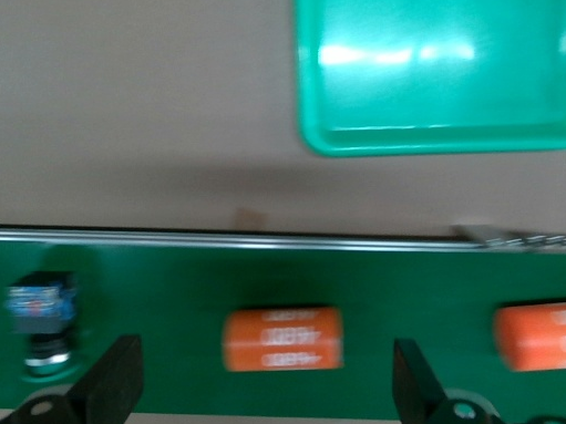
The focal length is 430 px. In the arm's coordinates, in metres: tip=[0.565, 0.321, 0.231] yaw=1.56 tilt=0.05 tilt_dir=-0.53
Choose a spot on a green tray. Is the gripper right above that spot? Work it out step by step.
Green tray: at (450, 39)
Where the gripper would land: (291, 217)
Offset right in the picture ≈ 0.136 m
Offset up in the picture ≈ 0.155 m
Picture right, in the arm's axes = (cos(yaw), sin(yaw)) = (cos(1.56), sin(1.56)) = (0.011, 1.000)
Picture up, in the arm's axes = (-sin(yaw), cos(yaw)) = (-1.000, 0.011)
Move = offset right * picture right + offset up * picture up = 0.136 * (0.011, 1.000) + 0.155 * (-1.000, 0.011) = (-0.154, 0.138) m
New position = tip + move = (0.565, 0.321) + (-0.154, 0.138) = (0.411, 0.459) m
Length of the move = sqrt((-0.154)^2 + 0.138^2) = 0.207 m
Lined up (within 0.02 m)? 0.207 >= 0.02, so no
